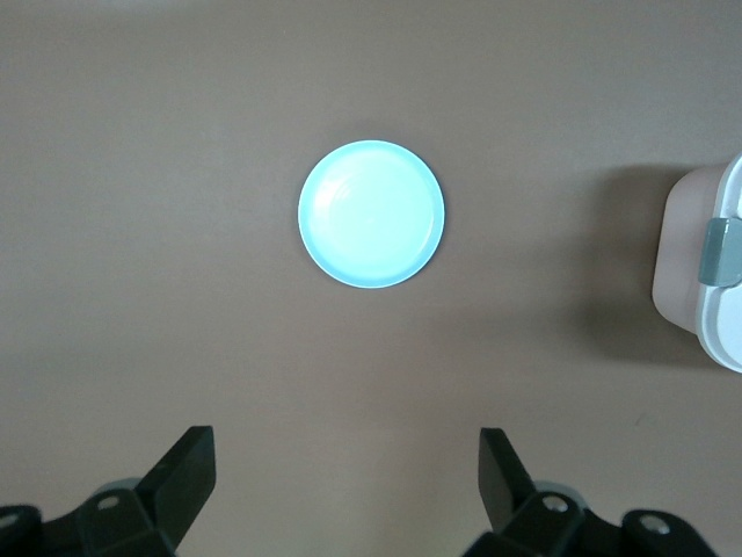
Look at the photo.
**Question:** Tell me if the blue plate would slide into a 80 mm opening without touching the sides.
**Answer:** no

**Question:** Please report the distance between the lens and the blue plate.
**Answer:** Approximately 579 mm.

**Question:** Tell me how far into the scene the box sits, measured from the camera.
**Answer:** The box sits about 429 mm away.

